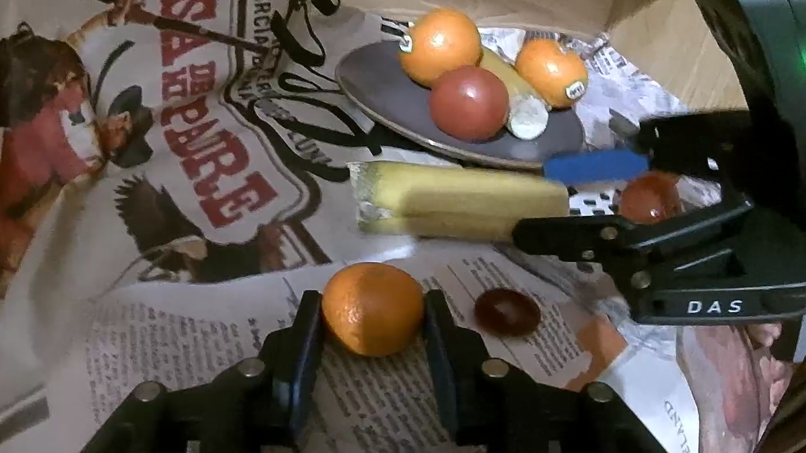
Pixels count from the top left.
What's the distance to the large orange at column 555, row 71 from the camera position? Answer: 9.0 inches
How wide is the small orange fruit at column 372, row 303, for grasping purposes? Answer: 1.3 inches
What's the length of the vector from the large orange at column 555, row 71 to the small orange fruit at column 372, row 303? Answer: 9.0 inches
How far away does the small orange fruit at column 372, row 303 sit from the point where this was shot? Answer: 4.0 inches
